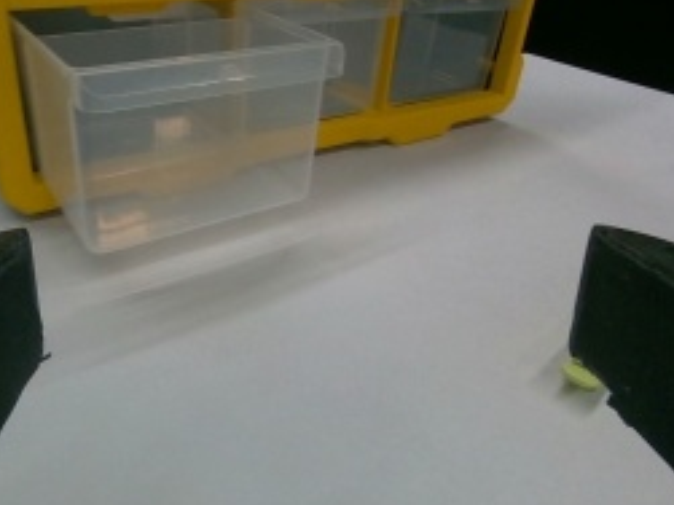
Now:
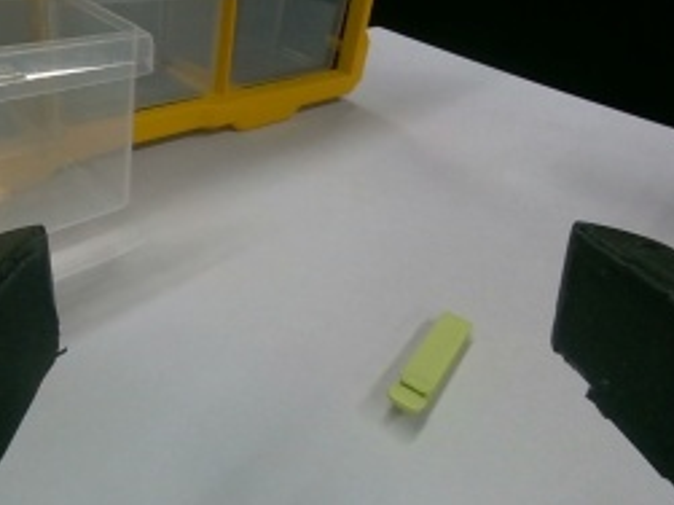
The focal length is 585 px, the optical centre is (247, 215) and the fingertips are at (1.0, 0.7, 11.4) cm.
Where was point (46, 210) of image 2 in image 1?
[233, 201]
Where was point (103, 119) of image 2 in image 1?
[284, 128]
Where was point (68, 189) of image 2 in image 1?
[252, 184]
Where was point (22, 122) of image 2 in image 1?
[210, 130]
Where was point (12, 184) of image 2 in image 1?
[200, 180]
